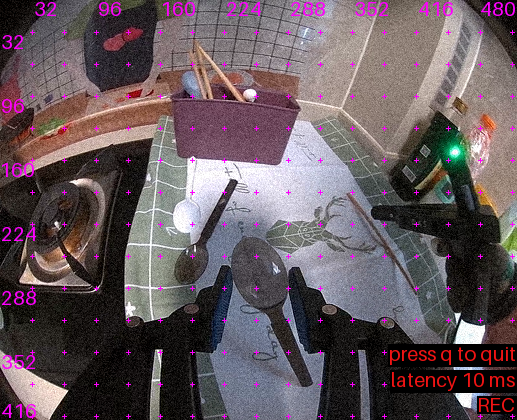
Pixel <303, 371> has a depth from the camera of 10.5 centimeters.
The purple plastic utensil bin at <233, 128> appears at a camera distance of 26.8 centimeters.
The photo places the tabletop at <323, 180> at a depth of 32.8 centimeters.
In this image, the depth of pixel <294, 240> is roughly 24.9 centimeters.
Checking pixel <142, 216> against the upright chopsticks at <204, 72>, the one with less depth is pixel <142, 216>.
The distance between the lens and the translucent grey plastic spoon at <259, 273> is 12.7 centimeters.
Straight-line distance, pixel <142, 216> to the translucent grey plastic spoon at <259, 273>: 16.7 centimeters.
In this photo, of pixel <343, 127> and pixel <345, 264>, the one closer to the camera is pixel <345, 264>.
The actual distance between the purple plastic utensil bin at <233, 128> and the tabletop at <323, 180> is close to 17.2 centimeters.
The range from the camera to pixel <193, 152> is 29.7 centimeters.
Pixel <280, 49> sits 30.2 centimeters from the camera.
